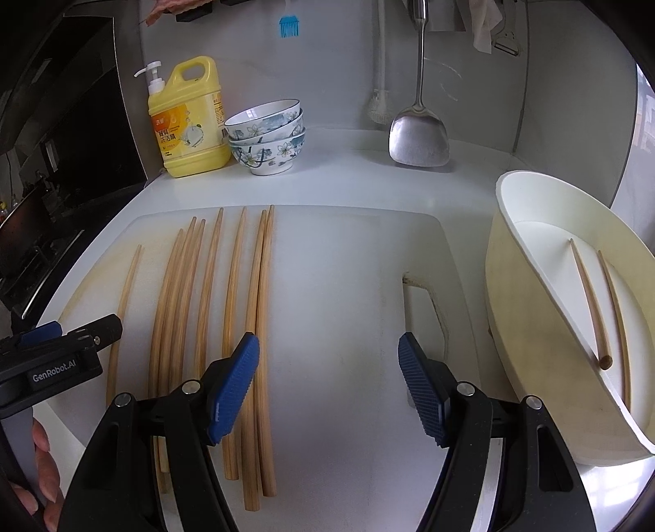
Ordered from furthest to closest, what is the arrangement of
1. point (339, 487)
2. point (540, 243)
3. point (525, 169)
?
1. point (525, 169)
2. point (540, 243)
3. point (339, 487)

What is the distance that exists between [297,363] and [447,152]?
366mm

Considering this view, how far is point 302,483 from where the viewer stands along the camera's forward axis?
0.301ft

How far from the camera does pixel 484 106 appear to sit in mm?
315

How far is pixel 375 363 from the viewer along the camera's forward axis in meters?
0.137

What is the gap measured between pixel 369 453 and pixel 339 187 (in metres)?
0.291

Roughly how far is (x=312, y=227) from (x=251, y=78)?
1.166 ft

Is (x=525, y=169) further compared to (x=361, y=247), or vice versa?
(x=525, y=169)

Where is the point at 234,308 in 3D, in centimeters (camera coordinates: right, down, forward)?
(-6.4, 2.0, 16.3)

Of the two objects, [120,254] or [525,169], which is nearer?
[120,254]

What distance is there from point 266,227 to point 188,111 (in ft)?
0.996

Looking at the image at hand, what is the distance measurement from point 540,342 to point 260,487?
5.96 inches

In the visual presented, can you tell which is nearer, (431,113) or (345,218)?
(345,218)

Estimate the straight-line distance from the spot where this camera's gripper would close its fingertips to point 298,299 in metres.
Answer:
0.052

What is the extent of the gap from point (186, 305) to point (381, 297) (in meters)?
0.141

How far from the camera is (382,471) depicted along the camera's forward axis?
95 millimetres

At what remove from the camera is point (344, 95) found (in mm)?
352

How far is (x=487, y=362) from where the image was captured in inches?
5.30

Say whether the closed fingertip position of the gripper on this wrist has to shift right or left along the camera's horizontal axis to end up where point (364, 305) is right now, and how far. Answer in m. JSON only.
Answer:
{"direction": "right", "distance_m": 0.023}

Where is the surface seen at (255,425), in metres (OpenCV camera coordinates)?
(-0.039, 0.077, 0.112)

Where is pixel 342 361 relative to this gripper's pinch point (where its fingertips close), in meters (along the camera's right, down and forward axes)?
(0.007, 0.010, 0.009)

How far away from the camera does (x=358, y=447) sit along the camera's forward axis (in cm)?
10.4

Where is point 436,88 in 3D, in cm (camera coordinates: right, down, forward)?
(18.7, -33.3, 31.4)

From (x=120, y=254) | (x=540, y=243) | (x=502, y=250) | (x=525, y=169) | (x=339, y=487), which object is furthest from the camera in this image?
(x=525, y=169)

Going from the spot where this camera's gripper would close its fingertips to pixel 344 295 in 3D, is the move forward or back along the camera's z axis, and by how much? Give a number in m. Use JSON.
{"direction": "forward", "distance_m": 0.042}

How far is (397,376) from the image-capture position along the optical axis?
0.131 meters

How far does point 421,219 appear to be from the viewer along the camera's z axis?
234 millimetres
